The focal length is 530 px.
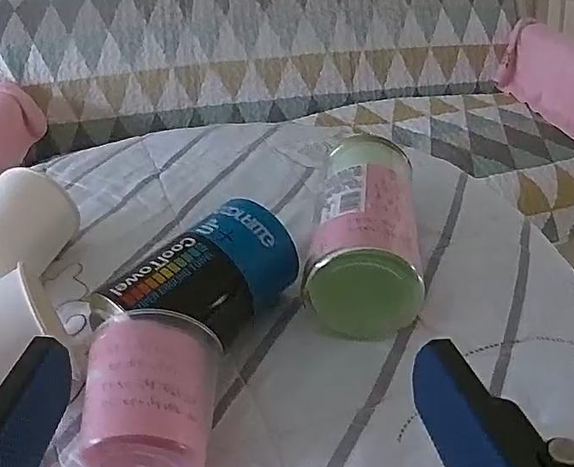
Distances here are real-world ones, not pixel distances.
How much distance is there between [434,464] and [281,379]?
9.4 centimetres

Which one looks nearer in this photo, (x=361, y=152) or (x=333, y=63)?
(x=361, y=152)

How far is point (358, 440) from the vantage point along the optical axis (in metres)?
0.24

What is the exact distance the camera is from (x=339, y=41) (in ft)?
4.53

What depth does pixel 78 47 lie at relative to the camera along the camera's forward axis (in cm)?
124.1

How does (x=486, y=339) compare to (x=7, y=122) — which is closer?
(x=486, y=339)

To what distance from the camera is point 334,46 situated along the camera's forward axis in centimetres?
138.3

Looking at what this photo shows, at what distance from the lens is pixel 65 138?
1.31m

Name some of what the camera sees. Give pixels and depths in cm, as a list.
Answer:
- green-pink container (365, 248): 26.6 cm
- pink cup (151, 393): 20.7 cm
- blue-black can (205, 270): 26.8 cm

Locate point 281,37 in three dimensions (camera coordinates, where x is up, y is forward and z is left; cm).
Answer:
(52.4, 134.8, 1.0)

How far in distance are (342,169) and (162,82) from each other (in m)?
1.10

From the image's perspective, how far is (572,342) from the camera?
27.8cm

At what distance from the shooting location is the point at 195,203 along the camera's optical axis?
0.42m

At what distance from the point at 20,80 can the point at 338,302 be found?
1.26m

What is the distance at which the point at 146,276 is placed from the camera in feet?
0.84

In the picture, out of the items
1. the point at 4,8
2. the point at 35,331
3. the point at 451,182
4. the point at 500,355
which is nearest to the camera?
the point at 35,331

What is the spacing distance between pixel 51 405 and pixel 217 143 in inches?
16.71

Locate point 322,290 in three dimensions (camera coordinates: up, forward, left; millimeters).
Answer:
(-30, 280, -19)
